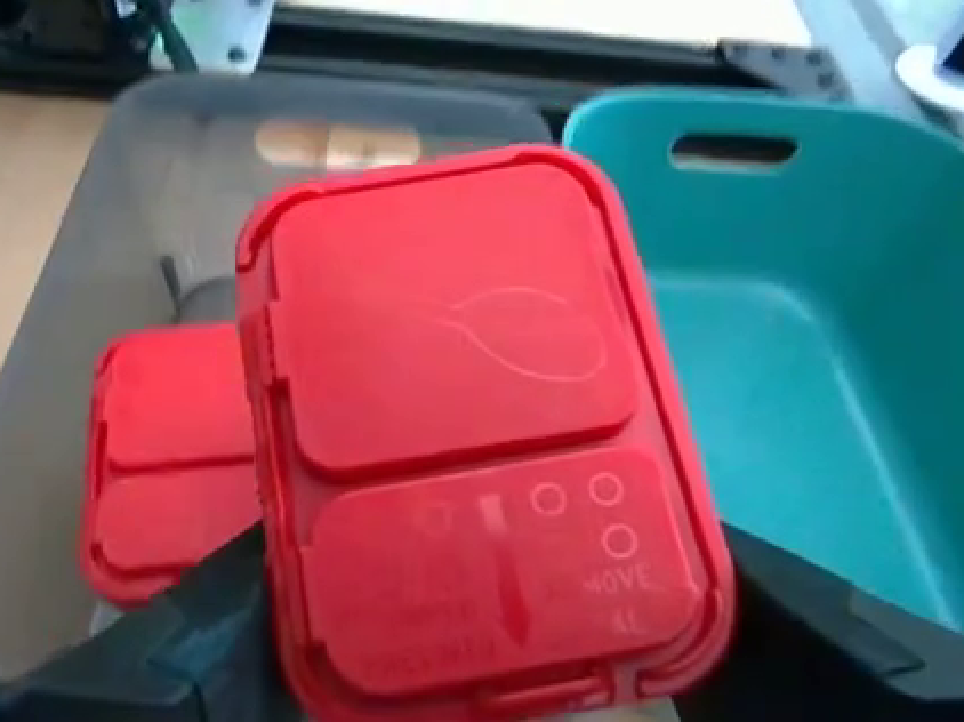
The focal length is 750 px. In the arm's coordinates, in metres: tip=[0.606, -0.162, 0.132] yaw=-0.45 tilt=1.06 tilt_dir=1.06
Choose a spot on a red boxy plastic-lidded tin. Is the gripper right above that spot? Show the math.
Red boxy plastic-lidded tin: at (483, 435)
Where the gripper would land: (469, 539)
Offset right in the picture ≈ -0.005 m
Offset up in the picture ≈ -0.007 m (measured in the arm's xy plane; from this camera angle, the point appears above the landing spot)
Picture right, in the arm's axes = (cos(yaw), sin(yaw)) = (cos(-0.45), sin(-0.45)) = (0.900, -0.435)
Picture up, in the arm's axes = (-sin(yaw), cos(yaw)) = (0.435, 0.900)
Move = offset right × picture right + offset up × picture up = -0.005 × (0.900, -0.435) + (-0.007) × (0.435, 0.900) = (-0.008, -0.004) m
Goal = tip + move = (0.606, -0.162) + (-0.008, -0.004) = (0.598, -0.166) m
Length of the move = √((-0.008)² + (-0.004)²) = 0.009 m
Lined up (within 0.02 m)? 0.009 < 0.02, so yes
